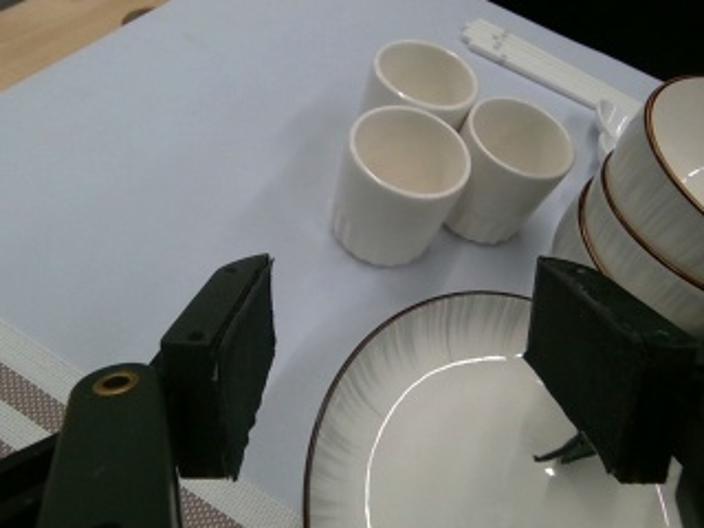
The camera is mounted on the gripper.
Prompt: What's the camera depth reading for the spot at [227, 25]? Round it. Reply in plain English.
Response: The spot at [227, 25] lies at roughly 37cm from the camera.

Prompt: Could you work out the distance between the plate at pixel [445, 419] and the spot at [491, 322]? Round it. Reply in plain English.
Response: The real-world distance between the plate at pixel [445, 419] and the spot at [491, 322] is approximately 5cm.

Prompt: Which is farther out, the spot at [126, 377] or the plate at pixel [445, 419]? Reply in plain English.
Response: Of the spot at [126, 377] and the plate at pixel [445, 419], the one with the larger depth is the plate at pixel [445, 419].

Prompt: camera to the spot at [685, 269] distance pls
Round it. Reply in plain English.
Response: The z-distance from the camera to the spot at [685, 269] is 19cm.

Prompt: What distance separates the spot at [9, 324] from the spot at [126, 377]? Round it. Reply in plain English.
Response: A string stretched from the spot at [9, 324] to the spot at [126, 377] would measure 19cm.

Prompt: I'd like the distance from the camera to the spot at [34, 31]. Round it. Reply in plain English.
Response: Seen from the camera, the spot at [34, 31] lies at a depth of 36cm.

